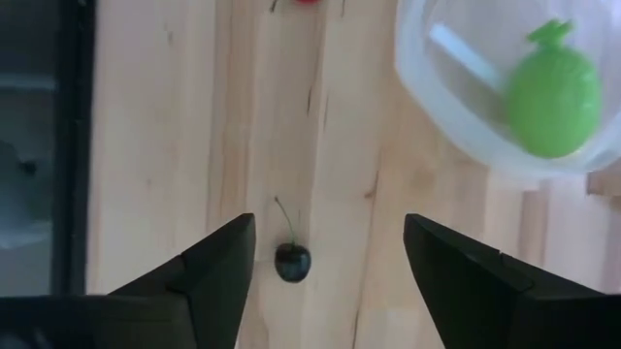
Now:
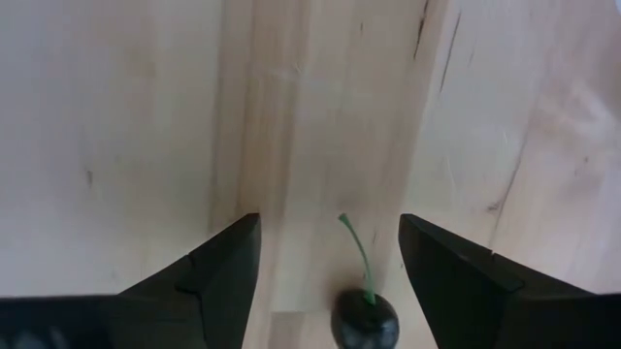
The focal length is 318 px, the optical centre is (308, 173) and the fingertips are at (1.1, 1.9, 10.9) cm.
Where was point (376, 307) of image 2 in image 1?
[297, 248]
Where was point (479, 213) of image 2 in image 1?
[361, 199]
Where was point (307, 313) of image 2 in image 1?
[263, 263]
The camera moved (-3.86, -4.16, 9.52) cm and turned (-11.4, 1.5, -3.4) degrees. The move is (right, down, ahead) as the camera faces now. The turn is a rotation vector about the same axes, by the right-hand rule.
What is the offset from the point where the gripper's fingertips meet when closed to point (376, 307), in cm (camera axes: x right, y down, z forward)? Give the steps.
In image 1: (297, 248)
Lens distortion: small
Without the rotation = (297, 248) rotated by (11.4, -1.5, 3.4) degrees = (287, 182)
Disparity in y = 182 - 307 = -125 px
Pixels from centre = 182 - 173 = 9 px
Depth = (focal length * move down - pixels from centre * move ahead) / disparity = (318 * (-4.16) - 9 * 9.52) / (-125) = (-1322.88 - 85.68) / (-125) = -1408.56 / (-125) = 11.3 cm
Right of the camera = (x - centre x) * depth / focal length = (376 - 308) * 11.3 / 318 = 2.4 cm
Down from the camera = (y - centre y) * depth / focal length = (307 - 173) * 11.3 / 318 = 4.8 cm
Offset = (right, down, depth) - fingertips = (2.4, 4.8, 11.3) - (1.1, 1.9, 10.9) = (1.3, 2.9, 0.4) cm
Between the fingers? no
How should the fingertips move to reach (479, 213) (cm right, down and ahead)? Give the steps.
In image 1: (361, 199)
Lens distortion: small
Without the rotation = (361, 199) rotated by (11.4, -1.5, 3.4) degrees = (353, 138)
Disparity in x = 353 - 479 = -126 px
Pixels from centre = 353 - 308 = 45 px
Depth = (focal length * move right - pixels from centre * move ahead) / disparity = (318 * (-3.86) - 45 * 9.52) / (-126) = (-1227.48 - 428.4) / (-126) = -1655.88 / (-126) = 13.1 cm
Right of the camera = (x - centre x) * depth / focal length = (479 - 308) * 13.1 / 318 = 7.0 cm
Down from the camera = (y - centre y) * depth / focal length = (213 - 173) * 13.1 / 318 = 1.6 cm
Offset = (right, down, depth) - fingertips = (7.0, 1.6, 13.1) - (1.1, 1.9, 10.9) = (5.9, -0.3, 2.2) cm
Between the fingers? no
